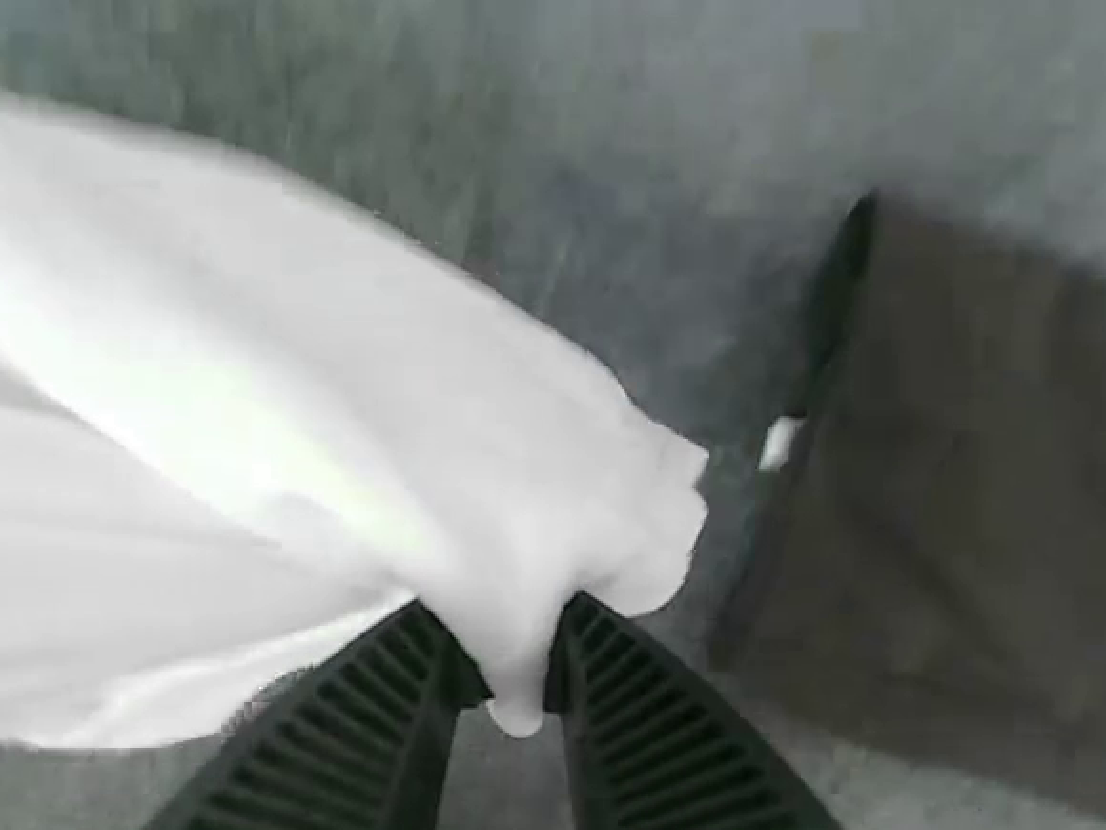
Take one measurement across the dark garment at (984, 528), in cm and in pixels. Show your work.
True span ≈ 16.8 cm
Edge pixels: (918, 759), (1061, 264)
Span in the image = √((1061 - 918)² + (759 - 264)²) = 515 px
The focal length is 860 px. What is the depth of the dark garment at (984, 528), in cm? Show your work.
Distance = focal length · true span / span in the image = 860 · 16.8 / 515 = 28.1 cm
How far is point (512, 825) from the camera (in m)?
0.28
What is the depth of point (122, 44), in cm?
25.9
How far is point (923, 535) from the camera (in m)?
0.27
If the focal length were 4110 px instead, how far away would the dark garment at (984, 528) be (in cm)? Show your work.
Distance = focal length · true span / span in the image = 4110 · 16.8 / 515 = 134.1 cm
